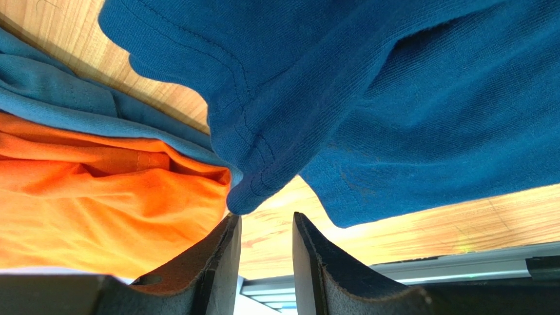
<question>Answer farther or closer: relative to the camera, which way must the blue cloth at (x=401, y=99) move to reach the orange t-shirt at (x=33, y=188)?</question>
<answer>Farther</answer>
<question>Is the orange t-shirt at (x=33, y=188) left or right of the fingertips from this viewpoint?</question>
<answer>Left</answer>
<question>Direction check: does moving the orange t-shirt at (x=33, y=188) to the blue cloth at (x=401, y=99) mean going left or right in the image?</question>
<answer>Right</answer>
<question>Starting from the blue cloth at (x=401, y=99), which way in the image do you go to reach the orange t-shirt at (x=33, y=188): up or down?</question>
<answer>Down</answer>
